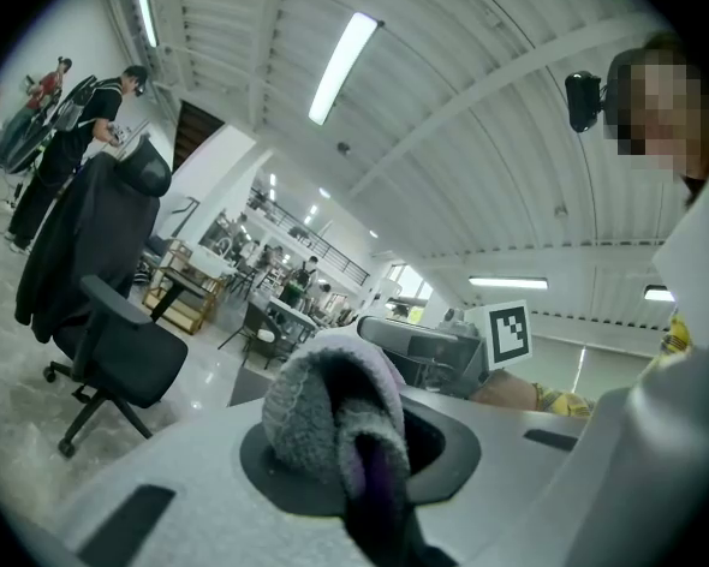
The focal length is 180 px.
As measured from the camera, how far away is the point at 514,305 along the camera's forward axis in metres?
0.166

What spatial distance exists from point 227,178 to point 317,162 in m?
1.390

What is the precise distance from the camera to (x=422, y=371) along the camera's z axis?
0.616 feet

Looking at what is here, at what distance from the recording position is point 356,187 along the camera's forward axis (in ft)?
8.376

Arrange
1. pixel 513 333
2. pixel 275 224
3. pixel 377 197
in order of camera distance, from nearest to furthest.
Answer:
pixel 513 333 < pixel 377 197 < pixel 275 224

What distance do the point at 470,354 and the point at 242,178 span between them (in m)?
3.160

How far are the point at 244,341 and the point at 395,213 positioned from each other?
309.1cm

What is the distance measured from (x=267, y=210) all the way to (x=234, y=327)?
3339 mm

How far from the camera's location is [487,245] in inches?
92.60

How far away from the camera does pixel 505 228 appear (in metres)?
1.904

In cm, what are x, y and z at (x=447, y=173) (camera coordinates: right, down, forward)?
(105.9, -126.5, 178.7)

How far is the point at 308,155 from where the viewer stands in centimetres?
254.8

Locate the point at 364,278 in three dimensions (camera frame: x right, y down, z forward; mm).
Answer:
(275, -146, 4832)

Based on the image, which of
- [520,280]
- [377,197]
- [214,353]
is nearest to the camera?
[214,353]

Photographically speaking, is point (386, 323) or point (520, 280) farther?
point (520, 280)

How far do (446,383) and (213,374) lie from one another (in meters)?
1.884

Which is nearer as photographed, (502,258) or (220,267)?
(220,267)

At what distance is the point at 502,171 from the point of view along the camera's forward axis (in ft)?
4.441

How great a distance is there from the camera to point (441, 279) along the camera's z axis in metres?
3.940

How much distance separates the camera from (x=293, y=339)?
258.2 cm

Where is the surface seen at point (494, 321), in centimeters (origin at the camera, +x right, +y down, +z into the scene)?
(15.0, 3.9, 16.5)

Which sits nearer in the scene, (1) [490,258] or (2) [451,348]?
(2) [451,348]

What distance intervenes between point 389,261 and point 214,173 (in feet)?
14.780
